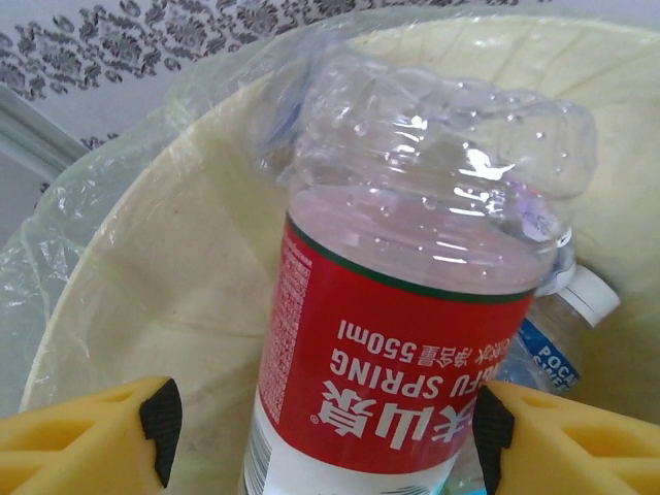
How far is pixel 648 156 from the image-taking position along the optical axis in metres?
0.160

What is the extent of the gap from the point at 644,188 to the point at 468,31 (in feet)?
0.334

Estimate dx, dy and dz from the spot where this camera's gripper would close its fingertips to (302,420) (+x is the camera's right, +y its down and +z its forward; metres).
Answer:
(-0.006, 0.008, 0.007)

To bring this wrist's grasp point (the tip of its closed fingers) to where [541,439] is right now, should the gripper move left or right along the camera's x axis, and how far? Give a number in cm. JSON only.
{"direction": "right", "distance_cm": 3.5}

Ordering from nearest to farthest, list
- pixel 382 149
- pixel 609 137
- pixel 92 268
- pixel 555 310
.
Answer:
1. pixel 382 149
2. pixel 92 268
3. pixel 609 137
4. pixel 555 310

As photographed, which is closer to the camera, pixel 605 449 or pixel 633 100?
pixel 605 449

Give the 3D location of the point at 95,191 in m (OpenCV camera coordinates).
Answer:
(-0.081, -0.021, 0.144)

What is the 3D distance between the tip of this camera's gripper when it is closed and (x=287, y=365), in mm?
14

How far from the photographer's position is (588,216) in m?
0.202

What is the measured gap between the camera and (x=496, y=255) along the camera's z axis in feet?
0.296

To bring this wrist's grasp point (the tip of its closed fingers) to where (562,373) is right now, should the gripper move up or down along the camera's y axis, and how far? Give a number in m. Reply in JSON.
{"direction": "down", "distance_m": 0.028}

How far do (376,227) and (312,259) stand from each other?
0.053ft

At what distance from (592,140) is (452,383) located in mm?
134

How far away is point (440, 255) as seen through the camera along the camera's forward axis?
0.087 m

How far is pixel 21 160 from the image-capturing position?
41.0cm

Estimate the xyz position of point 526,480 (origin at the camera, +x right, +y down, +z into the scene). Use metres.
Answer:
(0.036, 0.040, 0.071)

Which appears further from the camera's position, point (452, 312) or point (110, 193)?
point (110, 193)

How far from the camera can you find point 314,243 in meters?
0.092

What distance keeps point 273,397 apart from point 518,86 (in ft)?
0.467

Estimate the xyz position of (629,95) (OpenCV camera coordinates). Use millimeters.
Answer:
(112, -57, 147)

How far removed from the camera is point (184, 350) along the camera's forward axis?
7.51 inches

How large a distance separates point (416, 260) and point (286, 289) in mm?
34

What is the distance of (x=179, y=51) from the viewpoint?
33.3 centimetres

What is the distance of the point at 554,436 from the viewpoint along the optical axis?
0.065 meters

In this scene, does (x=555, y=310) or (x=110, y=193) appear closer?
(x=110, y=193)

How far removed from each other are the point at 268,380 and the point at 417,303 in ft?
0.159

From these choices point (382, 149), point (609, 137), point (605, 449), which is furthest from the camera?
point (609, 137)
